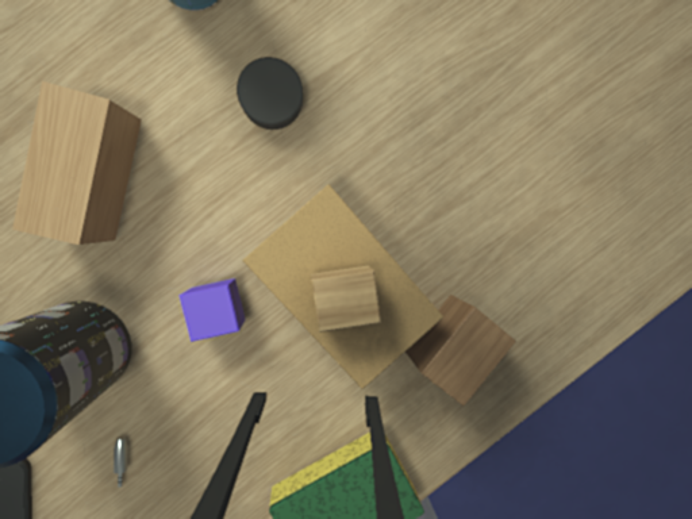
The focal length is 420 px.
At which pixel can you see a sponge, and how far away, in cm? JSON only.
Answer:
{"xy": [341, 487], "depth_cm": 33.2}

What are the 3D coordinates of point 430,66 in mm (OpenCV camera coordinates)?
(68, -154, 338)

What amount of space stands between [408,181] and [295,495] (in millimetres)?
264

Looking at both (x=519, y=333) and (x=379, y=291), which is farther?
(x=519, y=333)

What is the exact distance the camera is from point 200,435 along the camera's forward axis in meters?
0.348

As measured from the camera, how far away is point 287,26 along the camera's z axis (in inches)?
12.77

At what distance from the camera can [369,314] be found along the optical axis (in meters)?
0.257

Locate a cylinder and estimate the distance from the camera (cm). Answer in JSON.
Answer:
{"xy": [270, 92], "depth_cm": 30.8}

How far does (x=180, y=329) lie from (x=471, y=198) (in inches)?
10.25

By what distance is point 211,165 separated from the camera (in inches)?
12.94

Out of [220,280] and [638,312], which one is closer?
[220,280]

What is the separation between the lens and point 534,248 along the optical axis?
1.185 feet

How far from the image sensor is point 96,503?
0.345 metres

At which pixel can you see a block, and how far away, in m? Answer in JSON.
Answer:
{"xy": [346, 298], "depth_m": 0.255}

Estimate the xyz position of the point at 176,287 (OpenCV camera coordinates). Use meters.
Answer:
(-0.135, 0.022, 0.335)

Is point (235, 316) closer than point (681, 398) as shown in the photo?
Yes

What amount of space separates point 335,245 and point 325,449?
190mm

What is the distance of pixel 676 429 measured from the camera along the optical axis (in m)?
1.291

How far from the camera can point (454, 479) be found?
1234 millimetres

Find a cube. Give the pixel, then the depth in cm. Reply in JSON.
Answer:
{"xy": [212, 310], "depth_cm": 30.4}

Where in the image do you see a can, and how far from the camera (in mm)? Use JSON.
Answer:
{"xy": [56, 372], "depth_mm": 235}

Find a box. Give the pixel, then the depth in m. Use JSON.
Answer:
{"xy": [341, 248], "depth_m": 0.280}

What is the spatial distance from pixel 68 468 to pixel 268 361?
0.181m
